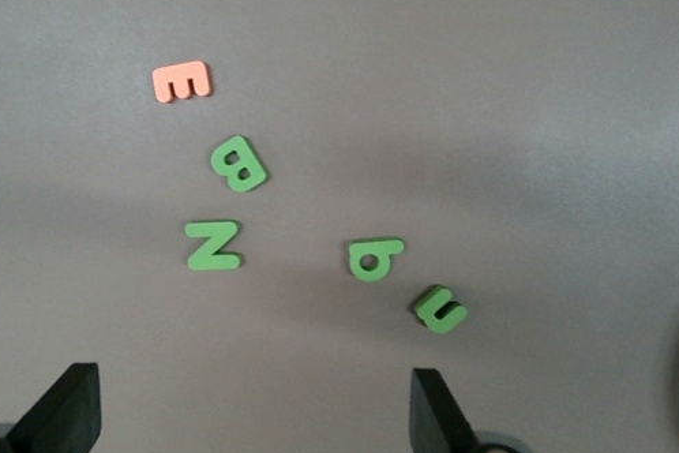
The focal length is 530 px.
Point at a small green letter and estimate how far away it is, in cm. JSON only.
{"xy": [247, 173], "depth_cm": 32.1}
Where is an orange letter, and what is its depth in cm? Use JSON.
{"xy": [186, 78], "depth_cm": 31.0}
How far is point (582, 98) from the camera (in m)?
0.308
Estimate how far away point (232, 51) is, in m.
0.313
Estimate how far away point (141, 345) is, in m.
0.339
